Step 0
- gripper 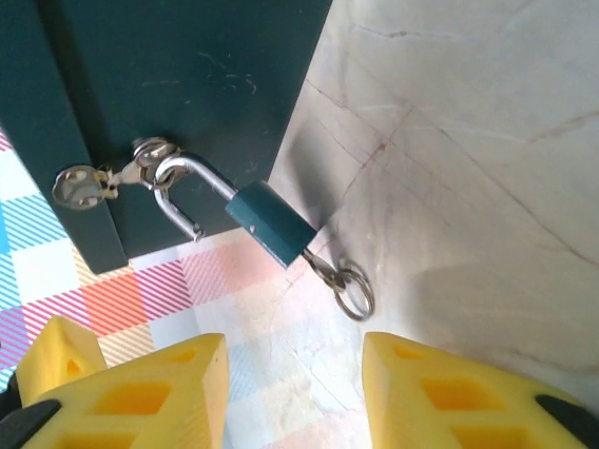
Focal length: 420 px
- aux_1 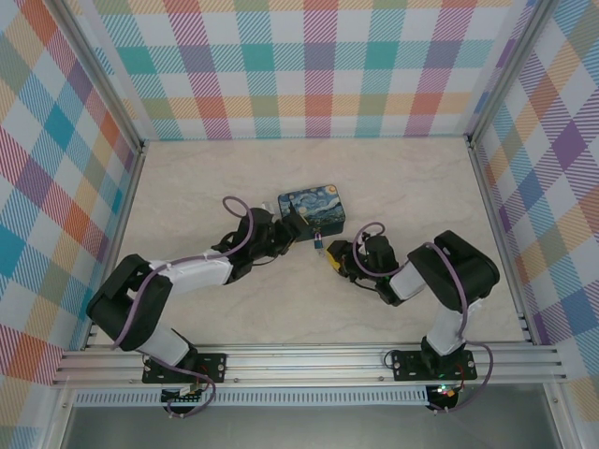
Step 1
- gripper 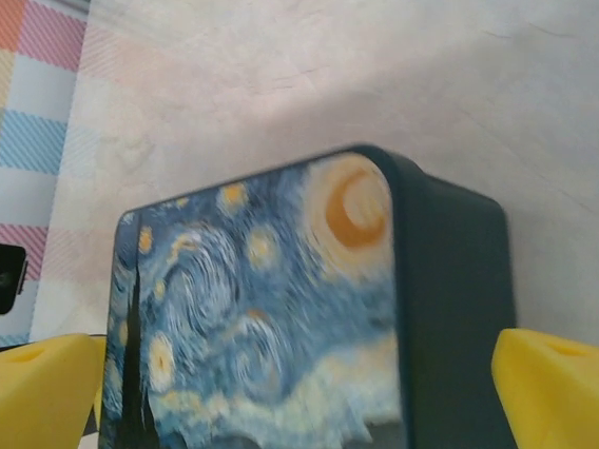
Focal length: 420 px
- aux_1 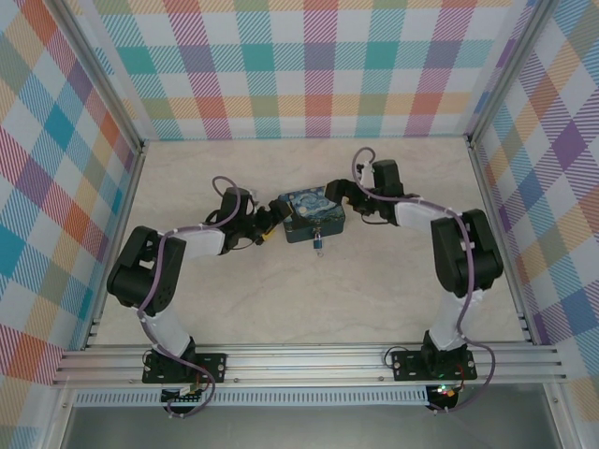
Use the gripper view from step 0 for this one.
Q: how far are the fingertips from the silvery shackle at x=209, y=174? Around 5.5 cm to the silvery shackle at x=209, y=174.
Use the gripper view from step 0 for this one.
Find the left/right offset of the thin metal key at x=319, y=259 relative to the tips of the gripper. Roughly 0.9 cm right.
